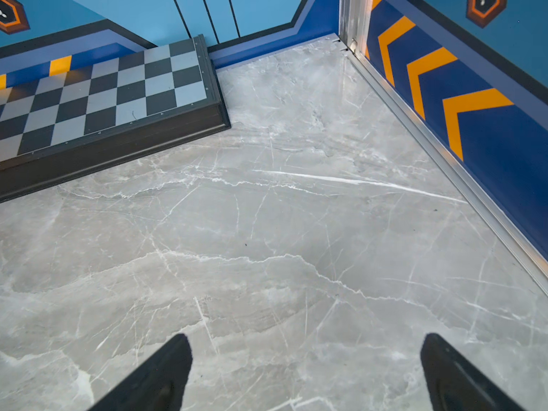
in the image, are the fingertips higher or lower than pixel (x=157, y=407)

higher

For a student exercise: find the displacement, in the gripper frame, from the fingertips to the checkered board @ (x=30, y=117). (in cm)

34.2 cm to the left / 5.1 cm up / 24.7 cm forward

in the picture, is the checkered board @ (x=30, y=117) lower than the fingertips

no

